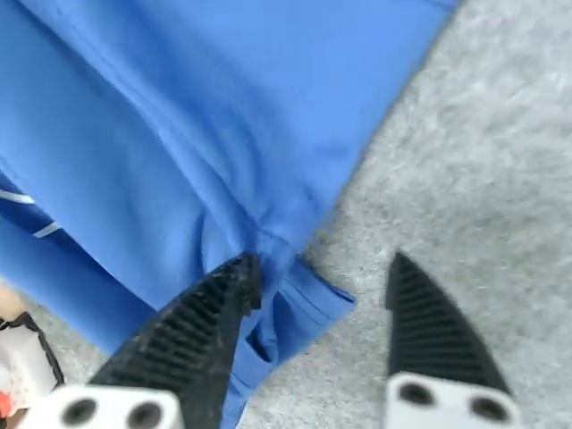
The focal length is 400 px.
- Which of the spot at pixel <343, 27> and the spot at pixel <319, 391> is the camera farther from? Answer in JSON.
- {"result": "spot at pixel <319, 391>"}
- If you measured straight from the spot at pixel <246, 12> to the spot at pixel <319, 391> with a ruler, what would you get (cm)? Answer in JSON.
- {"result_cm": 17.3}
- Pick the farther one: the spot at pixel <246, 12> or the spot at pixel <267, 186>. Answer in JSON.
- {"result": "spot at pixel <267, 186>"}
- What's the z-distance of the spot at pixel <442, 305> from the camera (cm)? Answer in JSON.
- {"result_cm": 9.7}
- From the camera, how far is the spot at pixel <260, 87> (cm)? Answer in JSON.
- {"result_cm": 12.4}
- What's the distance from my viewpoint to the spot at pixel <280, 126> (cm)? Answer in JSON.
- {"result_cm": 12.9}
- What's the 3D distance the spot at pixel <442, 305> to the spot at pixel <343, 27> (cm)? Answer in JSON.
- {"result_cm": 7.7}
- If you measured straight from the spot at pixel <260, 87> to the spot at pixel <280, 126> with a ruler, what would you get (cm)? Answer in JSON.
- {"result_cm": 1.3}
